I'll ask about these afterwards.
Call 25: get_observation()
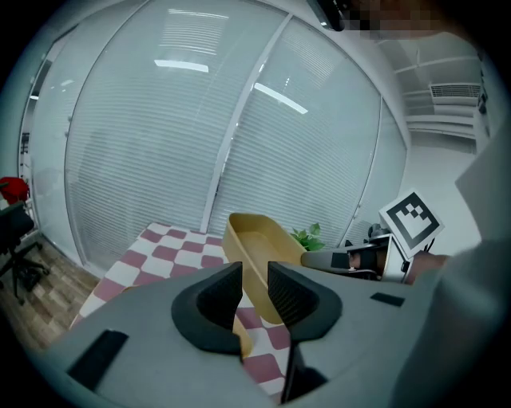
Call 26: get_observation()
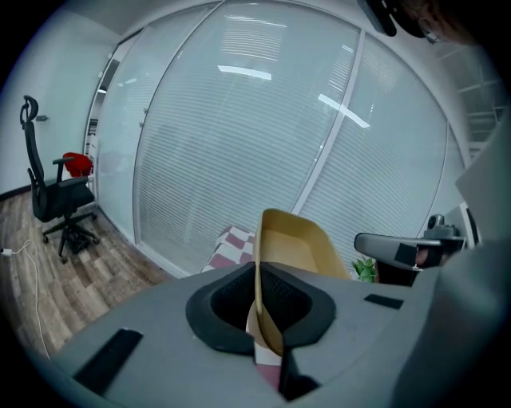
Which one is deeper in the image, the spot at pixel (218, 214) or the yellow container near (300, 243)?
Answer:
the spot at pixel (218, 214)
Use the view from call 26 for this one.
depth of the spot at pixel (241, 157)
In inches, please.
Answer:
21.3 inches
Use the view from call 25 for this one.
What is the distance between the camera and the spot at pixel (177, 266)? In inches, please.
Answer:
12.7 inches
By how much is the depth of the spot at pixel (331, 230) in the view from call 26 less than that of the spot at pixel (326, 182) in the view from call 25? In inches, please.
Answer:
4.4 inches
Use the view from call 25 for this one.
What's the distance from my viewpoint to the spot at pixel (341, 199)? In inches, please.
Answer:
30.5 inches
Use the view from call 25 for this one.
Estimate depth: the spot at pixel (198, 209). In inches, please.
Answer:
21.7 inches
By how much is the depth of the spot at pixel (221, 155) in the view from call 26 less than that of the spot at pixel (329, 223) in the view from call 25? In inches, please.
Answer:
10.6 inches
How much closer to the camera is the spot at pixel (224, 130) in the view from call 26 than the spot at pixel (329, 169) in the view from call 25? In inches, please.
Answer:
6.5 inches
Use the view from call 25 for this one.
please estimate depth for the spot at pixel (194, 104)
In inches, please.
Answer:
16.0 inches
